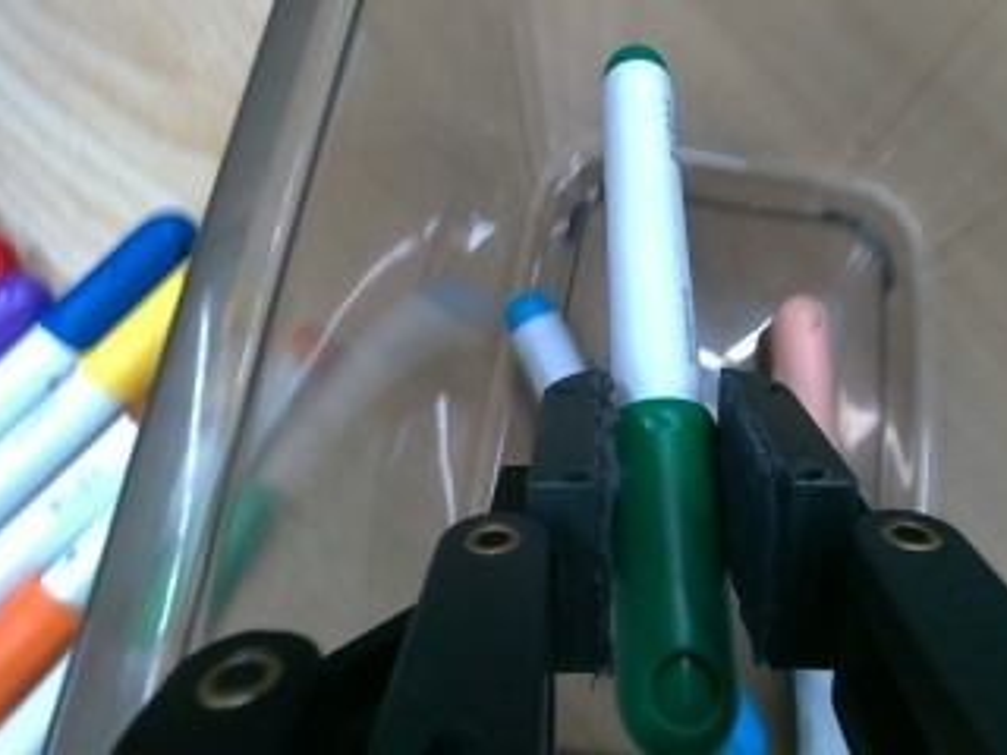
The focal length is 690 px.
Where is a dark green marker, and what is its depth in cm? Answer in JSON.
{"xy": [665, 520], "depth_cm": 8.7}
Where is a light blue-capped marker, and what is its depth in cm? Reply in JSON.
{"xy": [549, 350], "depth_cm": 18.7}
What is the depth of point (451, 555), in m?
0.066
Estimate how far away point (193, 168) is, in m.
0.212
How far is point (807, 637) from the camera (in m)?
0.075
